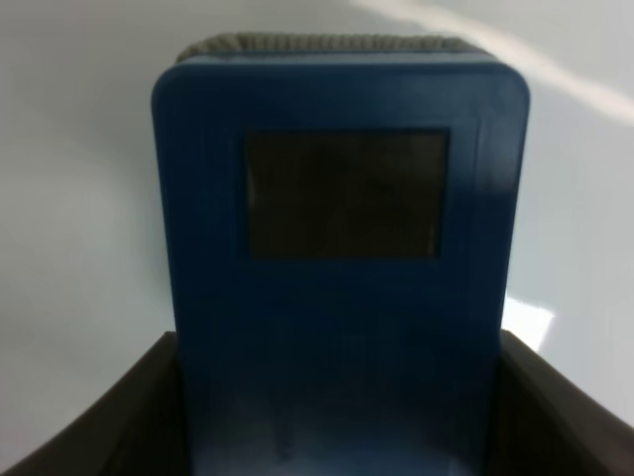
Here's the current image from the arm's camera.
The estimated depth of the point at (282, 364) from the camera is 99 millimetres.
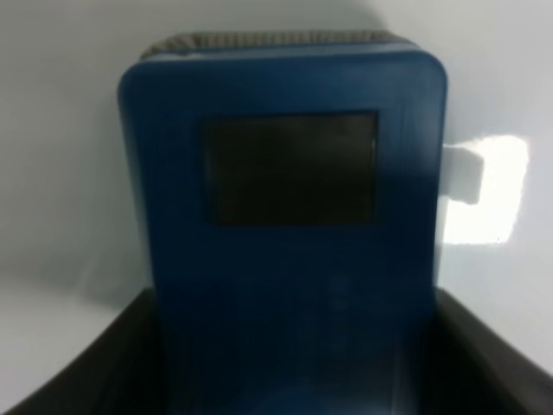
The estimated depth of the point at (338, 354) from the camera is 102 millimetres.
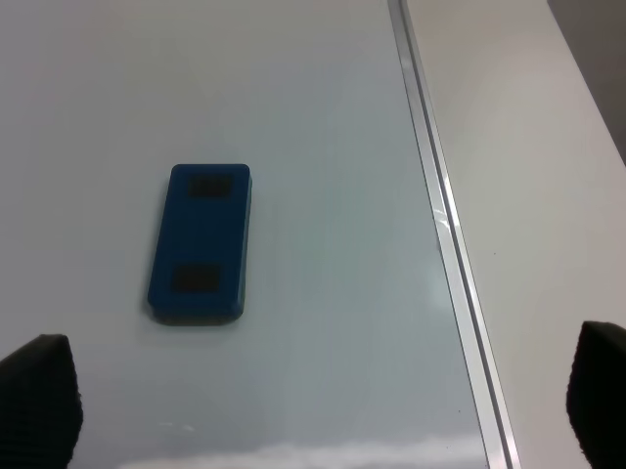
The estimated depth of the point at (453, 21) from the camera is 590 millimetres.
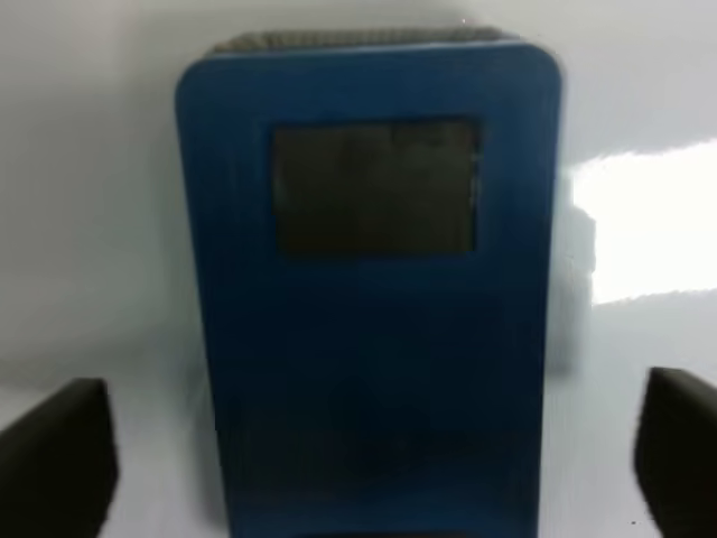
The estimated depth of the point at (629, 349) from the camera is 139 millimetres.
